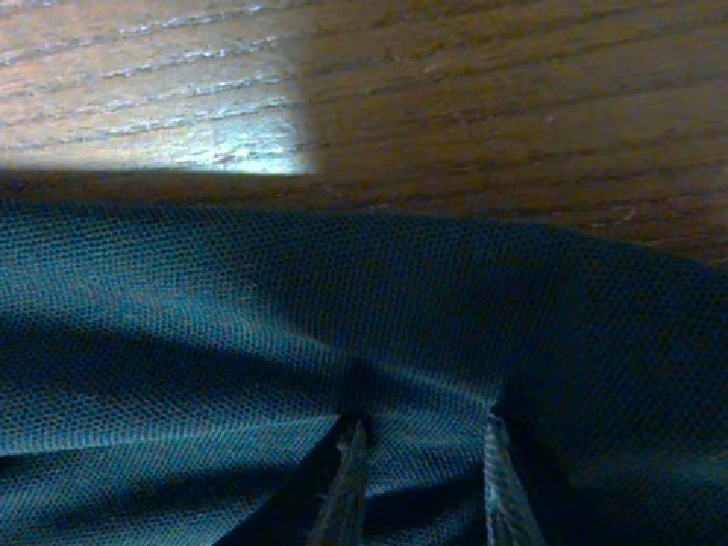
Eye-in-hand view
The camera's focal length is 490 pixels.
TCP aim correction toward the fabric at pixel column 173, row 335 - Left: 4 cm, then up: 3 cm.
